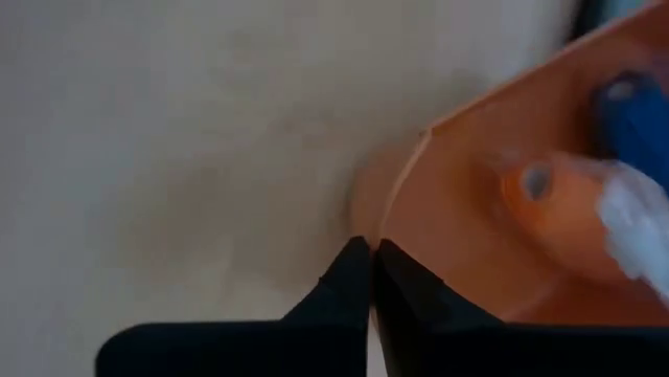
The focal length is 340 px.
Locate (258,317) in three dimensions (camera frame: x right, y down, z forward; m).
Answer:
(-0.045, 0.072, 0.192)

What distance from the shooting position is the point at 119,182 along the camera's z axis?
16.3cm

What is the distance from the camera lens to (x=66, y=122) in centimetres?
15.4

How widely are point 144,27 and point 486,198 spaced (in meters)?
0.206

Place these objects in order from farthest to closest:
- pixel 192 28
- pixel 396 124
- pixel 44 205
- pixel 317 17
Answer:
pixel 396 124 > pixel 317 17 > pixel 192 28 > pixel 44 205

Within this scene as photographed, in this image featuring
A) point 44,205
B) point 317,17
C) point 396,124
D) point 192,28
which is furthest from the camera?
point 396,124

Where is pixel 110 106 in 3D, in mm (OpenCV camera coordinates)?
(-109, -40, 161)

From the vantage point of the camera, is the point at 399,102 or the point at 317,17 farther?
the point at 399,102

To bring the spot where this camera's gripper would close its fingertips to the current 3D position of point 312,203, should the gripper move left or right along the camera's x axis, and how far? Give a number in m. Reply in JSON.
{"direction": "left", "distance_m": 0.026}

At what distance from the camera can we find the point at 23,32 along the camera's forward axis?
0.148m

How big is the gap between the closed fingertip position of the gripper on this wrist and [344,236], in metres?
0.103

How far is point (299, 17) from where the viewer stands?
19.7 cm

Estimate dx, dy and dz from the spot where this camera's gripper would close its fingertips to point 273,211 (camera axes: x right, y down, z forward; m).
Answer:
(-0.047, -0.007, 0.085)

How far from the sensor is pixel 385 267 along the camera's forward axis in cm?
8.1

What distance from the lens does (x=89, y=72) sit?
6.20 inches

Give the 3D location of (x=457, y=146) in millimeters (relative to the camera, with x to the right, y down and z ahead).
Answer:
(69, -25, 194)

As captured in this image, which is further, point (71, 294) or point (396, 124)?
point (396, 124)

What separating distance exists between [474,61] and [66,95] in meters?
0.250

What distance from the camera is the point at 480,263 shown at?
20.4cm

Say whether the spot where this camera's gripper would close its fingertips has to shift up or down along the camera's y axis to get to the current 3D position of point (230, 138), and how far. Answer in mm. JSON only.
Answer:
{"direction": "up", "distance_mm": 46}

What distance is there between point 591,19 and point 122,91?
347 mm

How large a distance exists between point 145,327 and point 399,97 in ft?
0.700

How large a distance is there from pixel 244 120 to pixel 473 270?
0.522 ft

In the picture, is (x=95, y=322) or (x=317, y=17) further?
(x=317, y=17)

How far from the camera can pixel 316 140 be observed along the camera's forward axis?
20.3 cm

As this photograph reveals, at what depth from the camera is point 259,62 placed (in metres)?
0.188

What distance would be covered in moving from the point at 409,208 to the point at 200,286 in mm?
121
